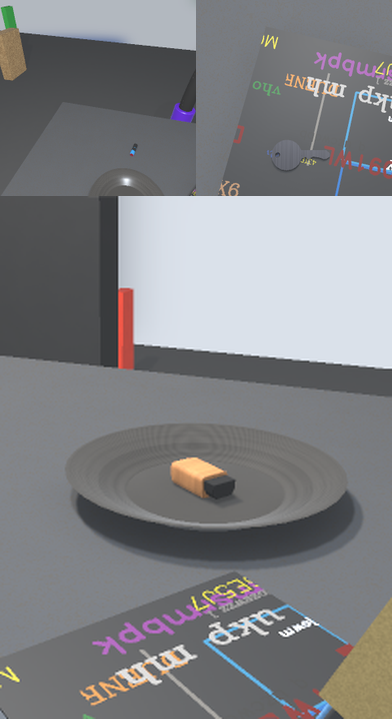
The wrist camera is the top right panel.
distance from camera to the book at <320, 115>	22.6 centimetres
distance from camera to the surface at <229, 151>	25.7 centimetres
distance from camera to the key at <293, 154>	21.8 centimetres
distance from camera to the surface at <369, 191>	21.2 centimetres
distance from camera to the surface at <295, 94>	23.1 centimetres
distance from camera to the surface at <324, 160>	21.9 centimetres
